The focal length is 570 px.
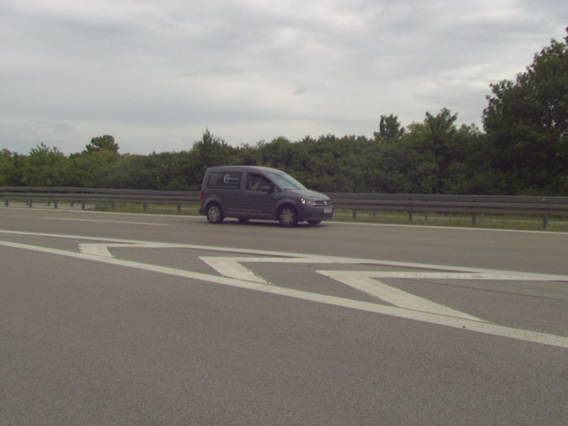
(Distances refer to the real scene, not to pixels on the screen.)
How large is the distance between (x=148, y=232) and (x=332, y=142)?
31.7 meters

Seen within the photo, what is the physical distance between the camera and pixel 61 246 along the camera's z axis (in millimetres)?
12020

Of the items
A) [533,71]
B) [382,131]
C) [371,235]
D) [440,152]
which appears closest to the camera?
[371,235]

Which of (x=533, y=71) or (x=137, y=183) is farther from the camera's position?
(x=137, y=183)

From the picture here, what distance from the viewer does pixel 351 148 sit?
142 feet

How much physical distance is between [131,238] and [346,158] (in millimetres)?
30288

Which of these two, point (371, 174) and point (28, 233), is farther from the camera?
point (371, 174)

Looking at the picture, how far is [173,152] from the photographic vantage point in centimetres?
5417

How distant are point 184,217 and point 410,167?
24107 mm

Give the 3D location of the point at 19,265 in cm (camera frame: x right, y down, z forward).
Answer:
(-437, 84, 953)

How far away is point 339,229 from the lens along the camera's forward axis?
16060 mm

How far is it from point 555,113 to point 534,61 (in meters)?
4.19

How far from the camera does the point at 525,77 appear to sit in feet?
116

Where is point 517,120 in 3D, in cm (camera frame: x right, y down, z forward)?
(1449, -558, 3504)

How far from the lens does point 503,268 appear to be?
889cm

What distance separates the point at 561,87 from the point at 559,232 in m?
25.6

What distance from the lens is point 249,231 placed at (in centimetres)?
1568

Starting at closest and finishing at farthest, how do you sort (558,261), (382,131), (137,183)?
1. (558,261)
2. (382,131)
3. (137,183)

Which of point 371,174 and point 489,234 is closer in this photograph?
point 489,234

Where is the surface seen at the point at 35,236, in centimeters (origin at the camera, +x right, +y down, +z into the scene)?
(-622, 55, 1438)

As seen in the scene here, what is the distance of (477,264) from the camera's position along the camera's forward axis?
942cm

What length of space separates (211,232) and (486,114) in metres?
27.0

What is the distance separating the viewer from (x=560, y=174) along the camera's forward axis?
34663 mm
